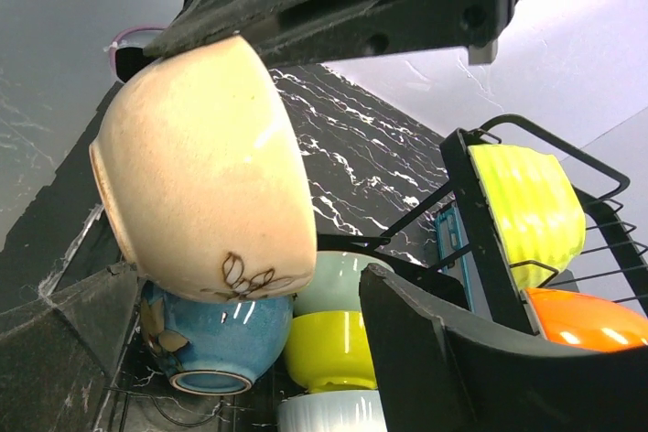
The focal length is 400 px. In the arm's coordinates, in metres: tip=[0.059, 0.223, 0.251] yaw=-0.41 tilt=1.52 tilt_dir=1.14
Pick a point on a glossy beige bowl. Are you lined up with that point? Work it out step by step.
Glossy beige bowl: pixel (201, 180)
Going straight down, the gripper lands at: (245, 270)
Offset right in the picture: about -0.027 m
Offset up in the picture: about 0.010 m
Picture right, in the arm's axes = (cos(yaw), sin(yaw)) = (cos(-0.41), sin(-0.41)) = (0.917, -0.399)
Picture up, in the arm's axes = (-sin(yaw), cos(yaw)) = (0.399, 0.917)
Move = offset right * picture right + offset up * picture up = -0.027 * (0.917, -0.399) + 0.010 * (0.399, 0.917) = (-0.021, 0.020) m
Target = tip + move = (0.059, 0.223) + (-0.021, 0.020) = (0.038, 0.243) m
Distance to move = sqrt((-0.021)^2 + 0.020^2) = 0.029 m
Lined up (within 0.02 m)? 0.029 >= 0.02, so no
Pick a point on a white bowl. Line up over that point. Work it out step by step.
White bowl: pixel (329, 415)
Going straight down, the gripper lands at: (245, 270)
Offset right in the picture: about 0.127 m
Offset up in the picture: about -0.017 m
Picture right, in the arm's axes = (cos(yaw), sin(yaw)) = (cos(-0.41), sin(-0.41)) = (0.917, -0.399)
Picture up, in the arm's axes = (-sin(yaw), cos(yaw)) = (0.399, 0.917)
Move = offset right * picture right + offset up * picture up = 0.127 * (0.917, -0.399) + (-0.017) * (0.399, 0.917) = (0.110, -0.066) m
Target = tip + move = (0.059, 0.223) + (0.110, -0.066) = (0.169, 0.157) m
Distance to move = sqrt(0.110^2 + (-0.066)^2) = 0.128 m
Lined up before the move (within 0.02 m)? 0.128 >= 0.02, so no
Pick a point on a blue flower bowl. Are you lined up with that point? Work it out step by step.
Blue flower bowl: pixel (215, 342)
Going straight down, the gripper lands at: (245, 270)
Offset right in the picture: about 0.036 m (measured in the arm's xy plane; from this camera angle, the point appears left of the landing spot)
Offset up in the picture: about 0.021 m (measured in the arm's xy plane; from this camera angle, the point appears below the landing spot)
Picture right, in the arm's axes = (cos(yaw), sin(yaw)) = (cos(-0.41), sin(-0.41)) = (0.917, -0.399)
Picture up, in the arm's axes = (-sin(yaw), cos(yaw)) = (0.399, 0.917)
Move = offset right * picture right + offset up * picture up = 0.036 * (0.917, -0.399) + 0.021 * (0.399, 0.917) = (0.041, 0.005) m
Target = tip + move = (0.059, 0.223) + (0.041, 0.005) = (0.100, 0.228) m
Distance to move = sqrt(0.041^2 + 0.005^2) = 0.041 m
Lined up (within 0.02 m)? 0.041 >= 0.02, so no
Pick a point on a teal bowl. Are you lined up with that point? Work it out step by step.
Teal bowl: pixel (331, 292)
Going straight down, the gripper lands at: (245, 270)
Offset right in the picture: about 0.147 m
Offset up in the picture: about 0.089 m (measured in the arm's xy plane; from this camera angle, the point appears below the landing spot)
Picture right, in the arm's axes = (cos(yaw), sin(yaw)) = (cos(-0.41), sin(-0.41)) = (0.917, -0.399)
Picture up, in the arm's axes = (-sin(yaw), cos(yaw)) = (0.399, 0.917)
Move = offset right * picture right + offset up * picture up = 0.147 * (0.917, -0.399) + 0.089 * (0.399, 0.917) = (0.170, 0.023) m
Target = tip + move = (0.059, 0.223) + (0.170, 0.023) = (0.229, 0.246) m
Distance to move = sqrt(0.170^2 + 0.023^2) = 0.172 m
Lined up (within 0.02 m)? 0.172 >= 0.02, so no
